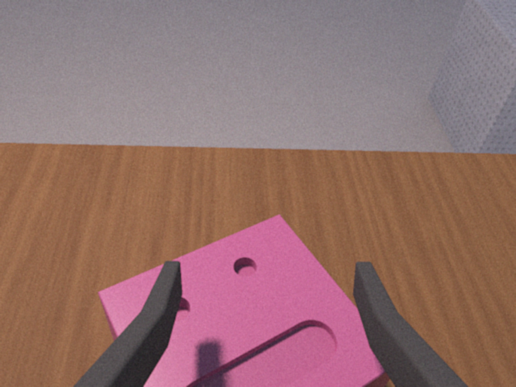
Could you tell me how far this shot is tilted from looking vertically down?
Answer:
44°
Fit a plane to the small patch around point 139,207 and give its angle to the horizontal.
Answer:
0°
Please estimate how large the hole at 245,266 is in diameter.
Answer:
1 centimetre
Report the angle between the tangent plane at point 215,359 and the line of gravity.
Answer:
90°
